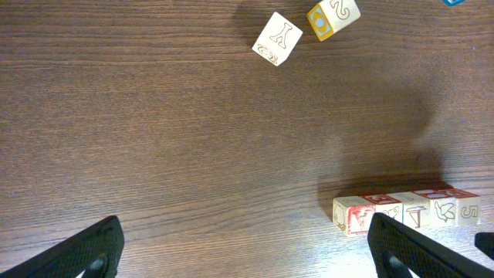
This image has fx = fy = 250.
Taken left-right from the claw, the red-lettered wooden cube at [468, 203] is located 23.1 cm right.
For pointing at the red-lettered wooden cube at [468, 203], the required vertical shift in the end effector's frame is down.
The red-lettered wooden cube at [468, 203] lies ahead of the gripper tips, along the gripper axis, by 13.3 cm.
